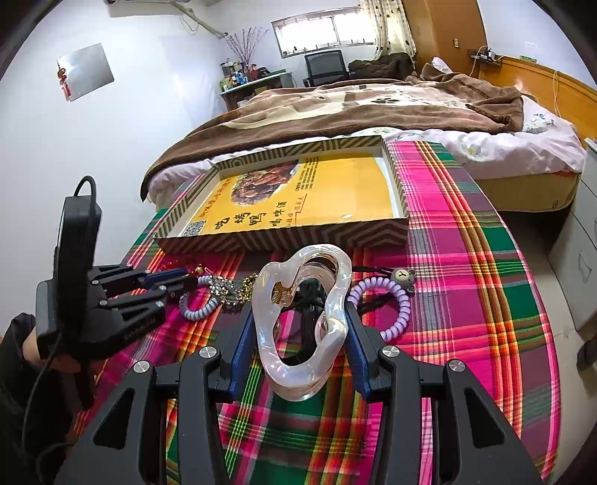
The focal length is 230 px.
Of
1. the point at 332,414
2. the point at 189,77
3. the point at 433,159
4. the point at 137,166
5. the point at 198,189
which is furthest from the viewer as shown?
the point at 189,77

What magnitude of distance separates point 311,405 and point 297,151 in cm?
38.2

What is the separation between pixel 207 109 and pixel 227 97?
16.24 inches

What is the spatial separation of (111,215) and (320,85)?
2.38 meters

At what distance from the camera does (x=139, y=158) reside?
1.23 m

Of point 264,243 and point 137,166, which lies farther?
point 137,166

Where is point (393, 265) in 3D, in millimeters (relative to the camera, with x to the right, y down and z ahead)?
(88, 14, 196)

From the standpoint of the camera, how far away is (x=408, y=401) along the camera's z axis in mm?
51

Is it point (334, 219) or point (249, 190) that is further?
point (249, 190)

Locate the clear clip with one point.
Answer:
(302, 317)

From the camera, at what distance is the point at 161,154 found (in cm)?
142.2

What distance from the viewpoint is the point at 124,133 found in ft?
3.51

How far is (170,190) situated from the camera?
0.74 metres

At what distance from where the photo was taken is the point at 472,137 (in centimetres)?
47.0

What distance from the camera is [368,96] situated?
0.97 meters

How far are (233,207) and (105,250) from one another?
4.130 feet

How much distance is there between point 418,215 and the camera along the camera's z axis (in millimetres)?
232

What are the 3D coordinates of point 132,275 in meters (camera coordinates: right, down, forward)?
(-0.168, 0.025, 0.190)
